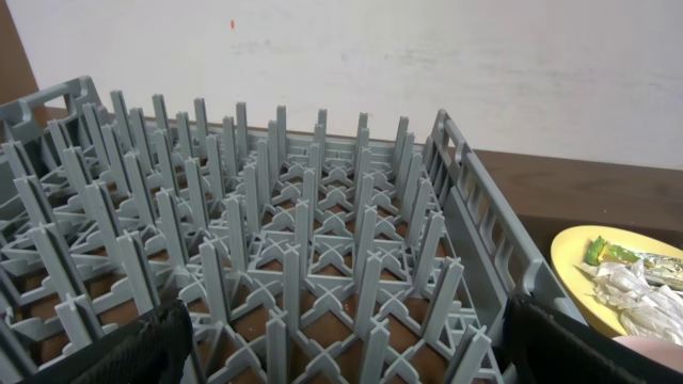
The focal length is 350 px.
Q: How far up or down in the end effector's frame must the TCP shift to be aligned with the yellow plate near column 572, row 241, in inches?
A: Down: 5.8 in.
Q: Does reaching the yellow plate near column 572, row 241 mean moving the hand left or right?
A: Right.
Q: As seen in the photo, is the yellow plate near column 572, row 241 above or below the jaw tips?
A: Above.
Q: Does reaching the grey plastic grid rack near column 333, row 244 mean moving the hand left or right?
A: Left.
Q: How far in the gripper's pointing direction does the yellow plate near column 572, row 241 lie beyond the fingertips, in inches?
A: ~9.9 in.
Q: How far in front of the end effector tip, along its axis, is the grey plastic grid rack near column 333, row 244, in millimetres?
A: ~221 mm.
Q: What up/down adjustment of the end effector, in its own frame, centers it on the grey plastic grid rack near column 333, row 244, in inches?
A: Down: 5.1 in.
